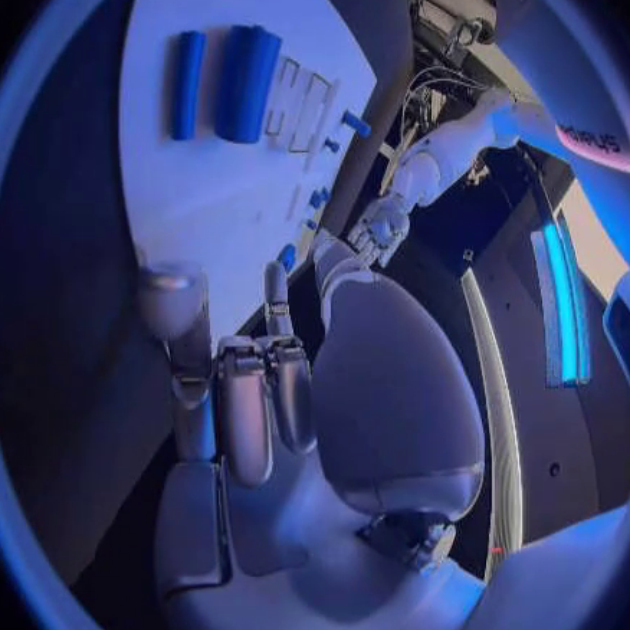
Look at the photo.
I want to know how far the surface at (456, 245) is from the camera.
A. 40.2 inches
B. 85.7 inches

B.

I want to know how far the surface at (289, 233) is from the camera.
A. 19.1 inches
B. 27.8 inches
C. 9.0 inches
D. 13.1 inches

D.

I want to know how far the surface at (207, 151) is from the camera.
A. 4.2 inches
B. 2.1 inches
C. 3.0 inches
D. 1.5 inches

A.

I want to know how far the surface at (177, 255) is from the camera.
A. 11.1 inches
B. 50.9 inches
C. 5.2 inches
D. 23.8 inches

C.

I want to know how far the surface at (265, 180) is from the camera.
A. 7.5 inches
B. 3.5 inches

A.

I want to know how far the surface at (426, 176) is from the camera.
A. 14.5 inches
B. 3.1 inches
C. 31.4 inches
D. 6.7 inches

A.

